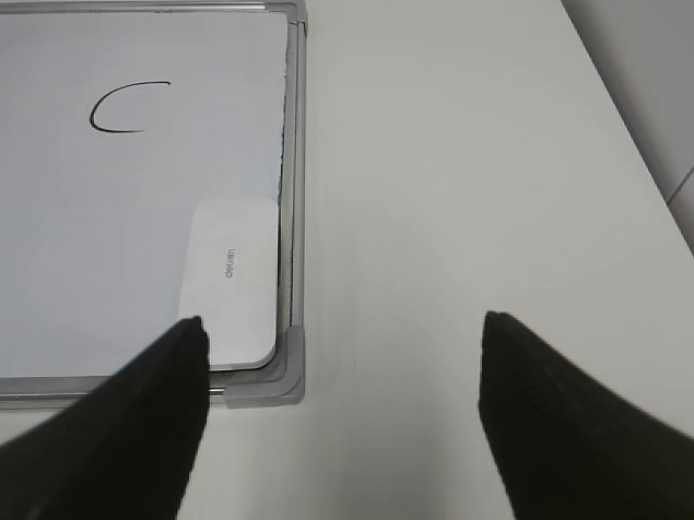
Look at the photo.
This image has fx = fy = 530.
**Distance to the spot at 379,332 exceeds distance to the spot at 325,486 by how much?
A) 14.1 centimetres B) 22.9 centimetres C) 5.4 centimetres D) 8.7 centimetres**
C

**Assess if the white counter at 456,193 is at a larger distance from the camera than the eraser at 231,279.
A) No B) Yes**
B

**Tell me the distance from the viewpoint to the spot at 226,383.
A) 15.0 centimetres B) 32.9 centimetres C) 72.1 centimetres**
B

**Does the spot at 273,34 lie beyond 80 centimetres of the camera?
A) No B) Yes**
A

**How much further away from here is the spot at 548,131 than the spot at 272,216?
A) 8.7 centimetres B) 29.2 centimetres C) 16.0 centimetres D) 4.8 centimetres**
A

